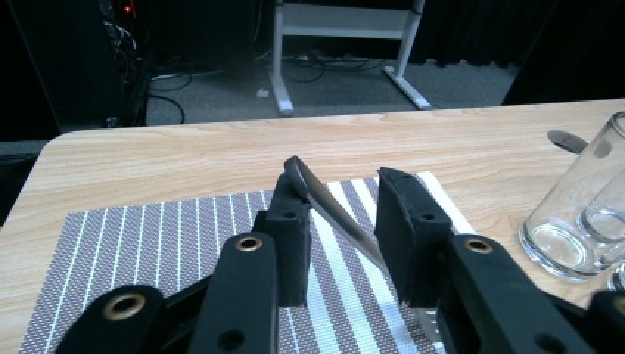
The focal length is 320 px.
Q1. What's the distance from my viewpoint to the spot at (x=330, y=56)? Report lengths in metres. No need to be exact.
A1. 2.05 m.

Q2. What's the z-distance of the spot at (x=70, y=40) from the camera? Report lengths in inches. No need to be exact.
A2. 39 in.

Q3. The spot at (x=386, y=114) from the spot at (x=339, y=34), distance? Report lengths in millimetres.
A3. 1466 mm.

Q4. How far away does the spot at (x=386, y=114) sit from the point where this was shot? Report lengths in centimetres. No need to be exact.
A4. 38 cm.

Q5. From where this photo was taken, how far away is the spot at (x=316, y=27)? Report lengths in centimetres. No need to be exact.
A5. 163 cm.

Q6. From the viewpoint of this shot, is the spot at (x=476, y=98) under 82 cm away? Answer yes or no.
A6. No.

